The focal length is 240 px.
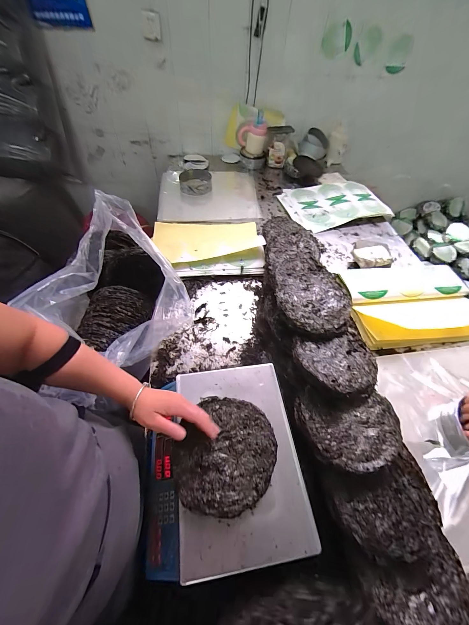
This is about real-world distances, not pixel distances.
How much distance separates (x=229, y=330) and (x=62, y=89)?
1505 millimetres

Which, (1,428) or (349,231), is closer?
(1,428)

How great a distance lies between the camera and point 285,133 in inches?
53.90

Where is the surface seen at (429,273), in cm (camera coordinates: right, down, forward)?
(80.0, -16.1, 99.9)

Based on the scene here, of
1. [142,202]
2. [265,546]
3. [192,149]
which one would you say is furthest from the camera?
[142,202]

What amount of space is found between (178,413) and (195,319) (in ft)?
1.550

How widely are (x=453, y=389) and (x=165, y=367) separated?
831mm

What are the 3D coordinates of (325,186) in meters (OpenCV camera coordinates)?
(0.505, -0.695, 1.351)

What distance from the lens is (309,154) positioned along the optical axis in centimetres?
143.2

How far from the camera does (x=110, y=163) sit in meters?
1.538

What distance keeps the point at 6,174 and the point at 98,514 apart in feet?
5.635

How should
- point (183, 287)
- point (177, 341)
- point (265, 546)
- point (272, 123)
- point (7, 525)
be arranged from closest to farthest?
point (7, 525) < point (265, 546) < point (183, 287) < point (177, 341) < point (272, 123)

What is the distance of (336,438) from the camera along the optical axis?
48.9cm

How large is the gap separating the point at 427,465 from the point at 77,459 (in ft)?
2.512

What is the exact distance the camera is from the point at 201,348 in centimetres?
80.6

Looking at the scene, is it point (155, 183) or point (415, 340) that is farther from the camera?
point (155, 183)

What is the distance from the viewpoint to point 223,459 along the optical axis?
1.486 ft

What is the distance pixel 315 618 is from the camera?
0.275m

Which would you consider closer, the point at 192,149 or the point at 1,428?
the point at 1,428

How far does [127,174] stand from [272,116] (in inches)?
37.95

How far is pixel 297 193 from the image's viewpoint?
134.5cm

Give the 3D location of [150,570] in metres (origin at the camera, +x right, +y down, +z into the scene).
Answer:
(-0.147, 0.451, 0.428)

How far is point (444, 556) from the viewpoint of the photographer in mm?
440
